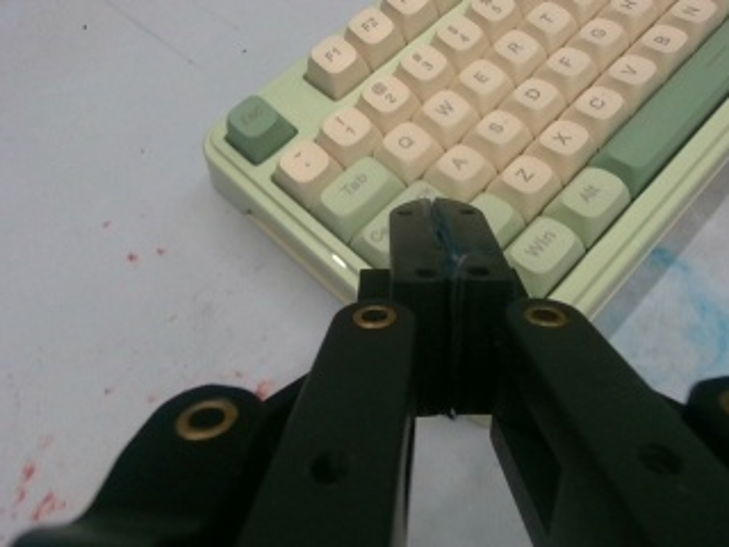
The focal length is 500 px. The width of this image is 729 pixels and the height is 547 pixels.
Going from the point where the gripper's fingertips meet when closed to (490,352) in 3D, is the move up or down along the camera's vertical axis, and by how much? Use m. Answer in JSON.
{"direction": "down", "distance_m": 0.019}

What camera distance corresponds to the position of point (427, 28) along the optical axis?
7.42 inches

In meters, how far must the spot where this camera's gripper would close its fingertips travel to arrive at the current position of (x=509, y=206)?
0.050

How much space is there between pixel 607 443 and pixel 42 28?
0.357 metres

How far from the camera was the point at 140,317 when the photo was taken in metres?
0.189

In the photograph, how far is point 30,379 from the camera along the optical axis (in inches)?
7.32

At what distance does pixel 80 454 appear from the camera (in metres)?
0.168

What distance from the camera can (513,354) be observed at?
7.5cm

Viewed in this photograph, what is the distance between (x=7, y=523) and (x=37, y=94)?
0.679ft

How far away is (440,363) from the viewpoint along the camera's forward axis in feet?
0.290

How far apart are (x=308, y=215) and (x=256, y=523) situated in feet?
0.402

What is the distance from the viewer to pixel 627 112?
0.157 metres

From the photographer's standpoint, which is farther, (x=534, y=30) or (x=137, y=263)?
(x=137, y=263)

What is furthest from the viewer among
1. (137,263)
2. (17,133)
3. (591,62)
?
(17,133)

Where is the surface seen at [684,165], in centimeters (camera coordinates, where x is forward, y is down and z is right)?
(14.9, -3.5, 10.2)

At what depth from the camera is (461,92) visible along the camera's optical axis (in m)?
0.171

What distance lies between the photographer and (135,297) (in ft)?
0.637

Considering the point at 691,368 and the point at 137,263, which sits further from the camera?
the point at 137,263

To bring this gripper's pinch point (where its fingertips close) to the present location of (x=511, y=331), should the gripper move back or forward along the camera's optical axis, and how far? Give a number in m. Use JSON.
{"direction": "back", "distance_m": 0.032}

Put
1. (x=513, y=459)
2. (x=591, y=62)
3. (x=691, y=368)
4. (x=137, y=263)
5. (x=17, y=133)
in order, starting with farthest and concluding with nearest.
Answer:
(x=17, y=133) → (x=137, y=263) → (x=591, y=62) → (x=691, y=368) → (x=513, y=459)

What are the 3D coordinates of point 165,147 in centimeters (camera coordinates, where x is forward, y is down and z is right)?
(23.0, -5.7, -8.9)

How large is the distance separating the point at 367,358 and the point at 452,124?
116 millimetres

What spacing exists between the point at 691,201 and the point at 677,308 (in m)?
0.038

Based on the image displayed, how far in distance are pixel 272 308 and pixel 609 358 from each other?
0.434 feet

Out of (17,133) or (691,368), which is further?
(17,133)

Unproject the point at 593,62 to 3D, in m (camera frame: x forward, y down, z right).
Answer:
(0.165, -0.073, 0.080)

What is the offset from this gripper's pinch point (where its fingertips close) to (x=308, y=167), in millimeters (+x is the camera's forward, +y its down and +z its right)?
(54, -30, -31)
